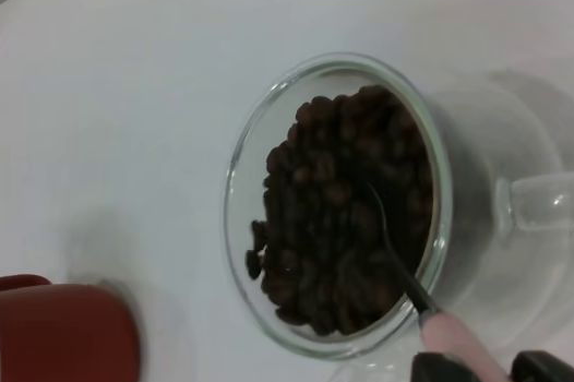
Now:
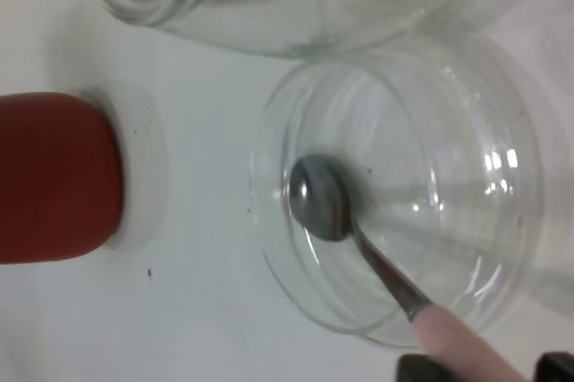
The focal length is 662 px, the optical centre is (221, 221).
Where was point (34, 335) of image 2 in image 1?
out of view
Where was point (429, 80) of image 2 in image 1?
out of view
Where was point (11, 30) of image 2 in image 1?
[21, 201]
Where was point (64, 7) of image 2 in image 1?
[94, 204]
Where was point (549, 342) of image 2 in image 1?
out of view
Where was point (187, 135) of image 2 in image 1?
[218, 347]
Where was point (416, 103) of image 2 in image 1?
out of view
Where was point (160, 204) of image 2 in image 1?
out of view
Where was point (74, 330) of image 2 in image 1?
out of view
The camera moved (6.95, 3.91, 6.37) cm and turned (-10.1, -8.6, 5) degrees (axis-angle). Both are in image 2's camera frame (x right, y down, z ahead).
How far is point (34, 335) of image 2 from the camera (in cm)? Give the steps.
Same point in image 1: out of view, so can't triangulate
Estimated depth ≈ 57.7 cm
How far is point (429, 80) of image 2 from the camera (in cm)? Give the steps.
Same point in image 1: out of view, so can't triangulate
Estimated depth ≈ 17.1 cm
